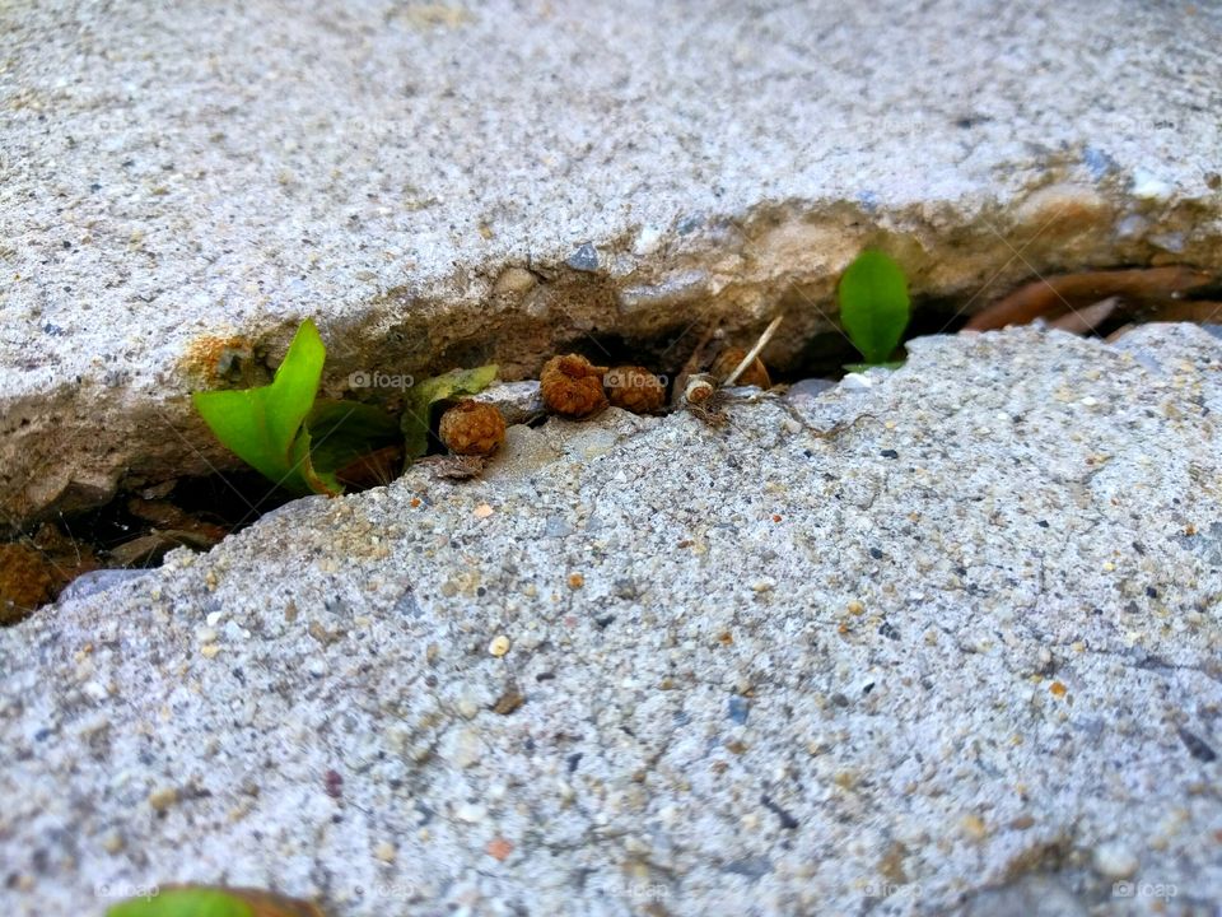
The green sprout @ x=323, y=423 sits 23.8 centimeters from the camera.
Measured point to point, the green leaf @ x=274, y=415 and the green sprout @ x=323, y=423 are 1.9 centimeters apart.
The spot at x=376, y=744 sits 19.8 centimeters from the camera.
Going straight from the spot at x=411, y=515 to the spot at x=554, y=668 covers 3.4 centimeters.
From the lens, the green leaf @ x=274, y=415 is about 21.9 centimeters away.
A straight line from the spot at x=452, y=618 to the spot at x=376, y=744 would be 2.1 centimeters long.
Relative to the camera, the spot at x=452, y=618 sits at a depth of 21.0 centimeters.
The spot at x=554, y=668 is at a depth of 20.6 centimeters.
